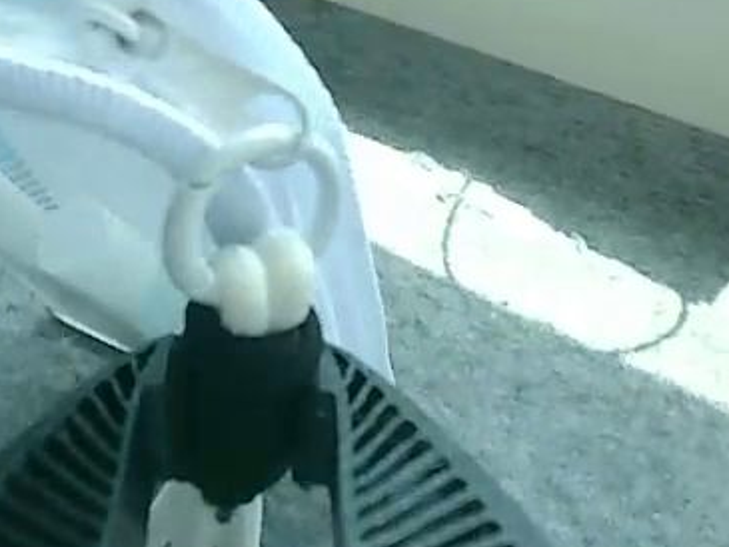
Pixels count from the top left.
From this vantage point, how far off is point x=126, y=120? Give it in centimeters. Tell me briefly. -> It's about 11.3 cm away.
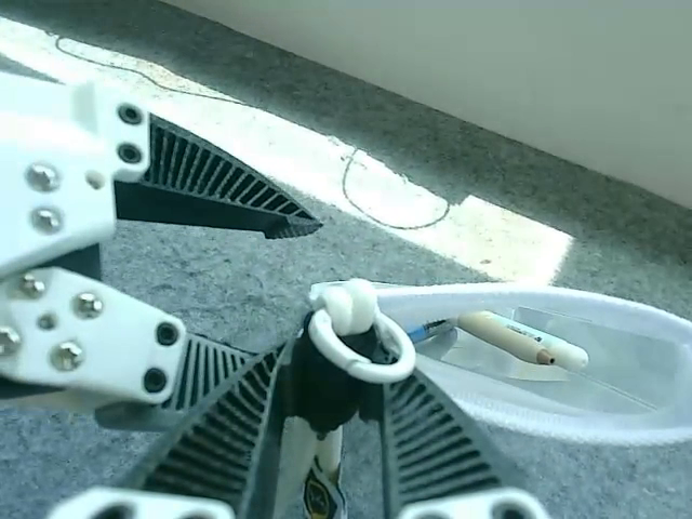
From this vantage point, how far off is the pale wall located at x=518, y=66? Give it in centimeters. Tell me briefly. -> It's about 45.0 cm away.
